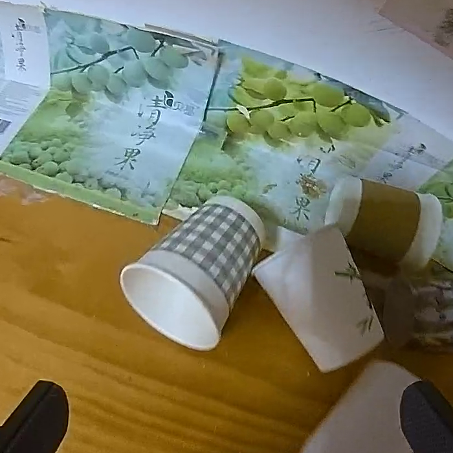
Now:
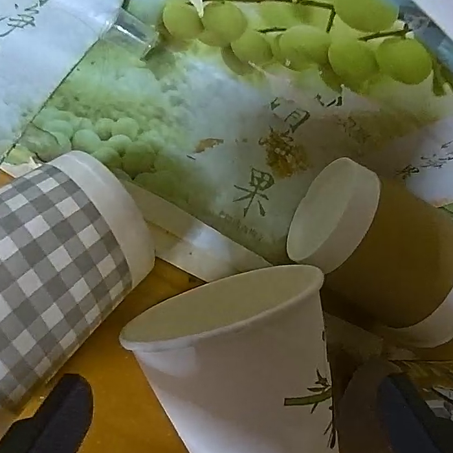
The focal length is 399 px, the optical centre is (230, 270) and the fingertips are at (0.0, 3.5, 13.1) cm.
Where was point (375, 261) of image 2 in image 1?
[371, 223]
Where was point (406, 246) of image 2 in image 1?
[385, 209]
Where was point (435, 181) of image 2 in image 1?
[403, 177]
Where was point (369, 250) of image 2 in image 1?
[364, 216]
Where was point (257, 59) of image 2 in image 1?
[283, 136]
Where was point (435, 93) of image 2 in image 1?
[378, 126]
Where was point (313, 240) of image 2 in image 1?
[336, 219]
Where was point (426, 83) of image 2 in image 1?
[371, 123]
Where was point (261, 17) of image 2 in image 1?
[280, 113]
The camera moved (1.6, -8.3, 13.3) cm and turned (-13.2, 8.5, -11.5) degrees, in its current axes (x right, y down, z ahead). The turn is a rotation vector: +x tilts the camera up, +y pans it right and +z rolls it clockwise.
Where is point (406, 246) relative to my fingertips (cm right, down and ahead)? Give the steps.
Match in image 1: (385, 209)
Lens distortion: significant, but it mostly cancels in the depth
With the camera's turn undone = (385, 209) rotated by (13.2, -8.5, 11.5) degrees = (345, 143)
Parallax in y = 143 - 246 = -103 px
Pixels from centre = 143 - 270 = -127 px
Depth = (focal length × move down - pixels from centre × move ahead) / parallax = (399 × (-8.3) - (-127) × 13.3) / (-103) = (-3311.7 - (-1689.1)) / (-103) = -1622.6 / (-103) = 15.8 cm
Right of the camera ≈ 7.5 cm
Down from the camera ≈ -1.0 cm
Offset = (right, down, depth) - fingertips = (7.5, -1.0, 15.8) - (0.0, 3.5, 13.1) = (7.5, -4.5, 2.7) cm
If I closed now, would that point be between the fingertips? no
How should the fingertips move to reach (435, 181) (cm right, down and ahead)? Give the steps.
Match in image 1: (403, 177)
Lens distortion: significant, but it mostly cancels in the depth
With the camera's turn undone = (403, 177) rotated by (13.2, -8.5, 11.5) degrees = (371, 114)
Parallax in y = 114 - 181 = -67 px
Pixels from centre = 114 - 270 = -156 px
Depth = (focal length × move down - pixels from centre × move ahead) / parallax = (399 × (-8.3) - (-156) × 13.3) / (-67) = (-3311.7 - (-2074.8)) / (-67) = -1236.9 / (-67) = 18.5 cm
Right of the camera ≈ 10.7 cm
Down from the camera ≈ -4.6 cm
Offset = (right, down, depth) - fingertips = (10.7, -4.6, 18.5) - (0.0, 3.5, 13.1) = (10.7, -8.1, 5.4) cm
If I closed now, would that point be between the fingertips? no
